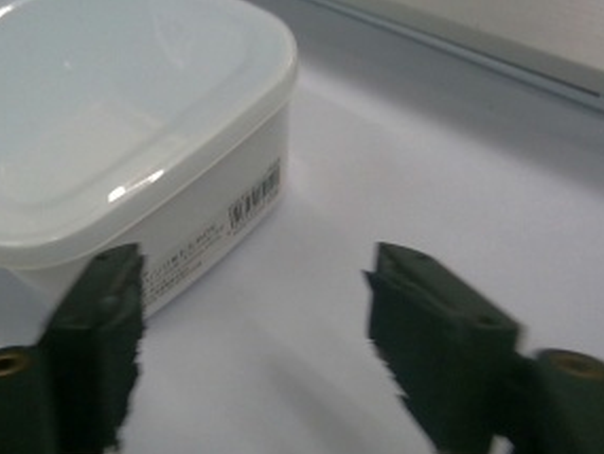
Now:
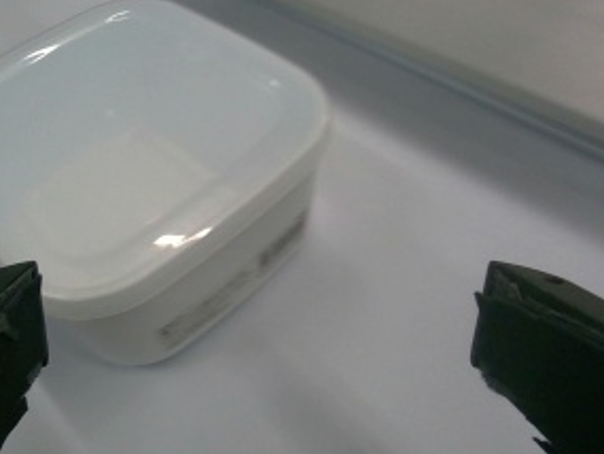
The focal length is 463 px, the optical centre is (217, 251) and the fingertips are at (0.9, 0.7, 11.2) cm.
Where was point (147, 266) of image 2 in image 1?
[97, 211]
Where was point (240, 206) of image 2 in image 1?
[196, 149]
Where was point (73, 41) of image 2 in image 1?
[32, 0]
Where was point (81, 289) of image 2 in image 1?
[31, 236]
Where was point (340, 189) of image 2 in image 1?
[318, 149]
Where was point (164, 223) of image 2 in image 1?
[116, 169]
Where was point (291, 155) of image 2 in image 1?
[254, 93]
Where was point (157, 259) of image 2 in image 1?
[108, 204]
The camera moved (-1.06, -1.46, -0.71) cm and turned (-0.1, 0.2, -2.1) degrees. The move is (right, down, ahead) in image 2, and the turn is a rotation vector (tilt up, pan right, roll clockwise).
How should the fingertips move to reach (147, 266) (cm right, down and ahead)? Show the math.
In image 1: (97, 211)
Lens distortion: small
Corrected for the turn = (97, 211) rotated by (0.1, -0.2, 2.1) degrees = (97, 206)
Disparity in y = 206 - 266 = -60 px
Pixels from centre = 206 - 251 = -45 px
Depth = (focal length * move down - pixels from centre * move ahead) / disparity = (463 * (-1.46) - (-45) * (-0.71)) / (-60) = (-675.98 - 31.95) / (-60) = -707.93 / (-60) = 11.8 cm
Right of the camera = (x - centre x) * depth / focal length = (147 - 217) * 11.8 / 463 = -1.8 cm
Down from the camera = (y - centre y) * depth / focal length = (266 - 251) * 11.8 / 463 = 0.4 cm
From the fingertips = (right, down, depth) - fingertips = (-1.8, 0.4, 11.8) - (0.9, 0.7, 11.2) = (-2.7, -0.3, 0.6) cm
Between the fingers? maybe
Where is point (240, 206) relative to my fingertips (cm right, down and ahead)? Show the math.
In image 1: (196, 149)
Lens distortion: small
Corrected for the turn = (196, 149) rotated by (0.1, -0.2, 2.1) degrees = (198, 147)
Disparity in y = 147 - 206 = -59 px
Pixels from centre = 147 - 251 = -104 px
Depth = (focal length * move down - pixels from centre * move ahead) / disparity = (463 * (-1.46) - (-104) * (-0.71)) / (-59) = (-675.98 - 73.84) / (-59) = -749.82 / (-59) = 12.7 cm
Right of the camera = (x - centre x) * depth / focal length = (240 - 217) * 12.7 / 463 = 0.6 cm
Down from the camera = (y - centre y) * depth / focal length = (206 - 251) * 12.7 / 463 = -1.2 cm
From the fingertips = (right, down, depth) - fingertips = (0.6, -1.2, 12.7) - (0.9, 0.7, 11.2) = (-0.3, -1.9, 1.5) cm
Between the fingers? no
